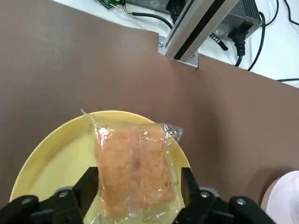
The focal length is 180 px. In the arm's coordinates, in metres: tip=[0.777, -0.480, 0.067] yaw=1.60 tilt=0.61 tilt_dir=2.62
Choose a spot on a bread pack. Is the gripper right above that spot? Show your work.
Bread pack: at (135, 159)
Going straight down, the gripper lands at: (136, 174)
Offset right in the picture ≈ -0.002 m
Offset up in the picture ≈ 0.014 m
Picture right, in the arm's axes = (cos(yaw), sin(yaw)) = (cos(1.60), sin(1.60)) = (-0.029, 1.000)
Picture up, in the arm's axes = (-sin(yaw), cos(yaw)) = (-1.000, -0.029)
Move = offset right * picture right + offset up * picture up = -0.002 * (-0.029, 1.000) + 0.014 * (-1.000, -0.029) = (-0.014, -0.002) m
Target = tip + move = (0.777, -0.480) + (-0.014, -0.002) = (0.763, -0.482) m
Length of the move = sqrt((-0.014)^2 + (-0.002)^2) = 0.014 m
Lined up (within 0.02 m)? 0.014 < 0.02, so yes
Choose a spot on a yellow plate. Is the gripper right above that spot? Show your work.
Yellow plate: at (51, 159)
Going straight down, the gripper lands at: (136, 174)
Offset right in the picture ≈ -0.081 m
Offset up in the picture ≈ 0.016 m
Picture right, in the arm's axes = (cos(yaw), sin(yaw)) = (cos(1.60), sin(1.60)) = (-0.029, 1.000)
Picture up, in the arm's axes = (-sin(yaw), cos(yaw)) = (-1.000, -0.029)
Move = offset right * picture right + offset up * picture up = -0.081 * (-0.029, 1.000) + 0.016 * (-1.000, -0.029) = (-0.014, -0.081) m
Target = tip + move = (0.777, -0.480) + (-0.014, -0.081) = (0.763, -0.561) m
Length of the move = sqrt((-0.014)^2 + (-0.081)^2) = 0.082 m
Lined up (within 0.02 m)? 0.082 >= 0.02, so no
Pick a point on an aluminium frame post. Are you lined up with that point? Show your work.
Aluminium frame post: at (196, 27)
Going straight down, the gripper lands at: (136, 174)
Offset right in the picture ≈ 0.067 m
Offset up in the picture ≈ 0.179 m
Picture right, in the arm's axes = (cos(yaw), sin(yaw)) = (cos(1.60), sin(1.60)) = (-0.029, 1.000)
Picture up, in the arm's axes = (-sin(yaw), cos(yaw)) = (-1.000, -0.029)
Move = offset right * picture right + offset up * picture up = 0.067 * (-0.029, 1.000) + 0.179 * (-1.000, -0.029) = (-0.181, 0.062) m
Target = tip + move = (0.777, -0.480) + (-0.181, 0.062) = (0.596, -0.418) m
Length of the move = sqrt((-0.181)^2 + 0.062^2) = 0.191 m
Lined up (within 0.02 m)? 0.191 >= 0.02, so no
